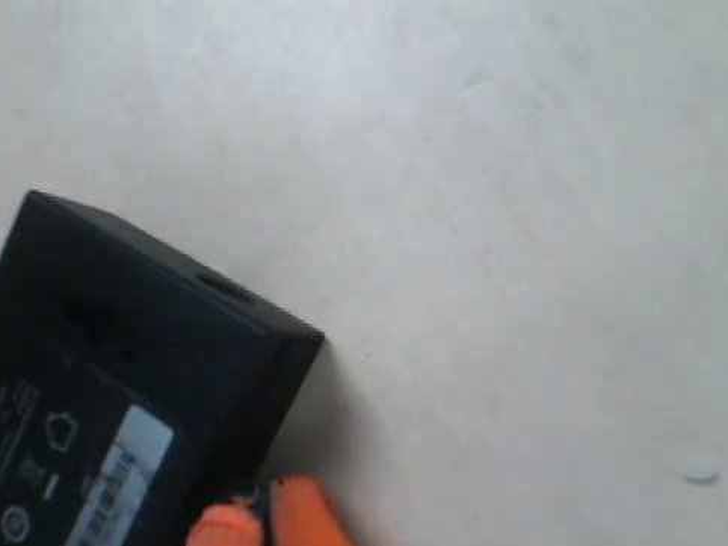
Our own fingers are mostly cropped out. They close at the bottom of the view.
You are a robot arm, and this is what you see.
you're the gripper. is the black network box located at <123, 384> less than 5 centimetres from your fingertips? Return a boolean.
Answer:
true
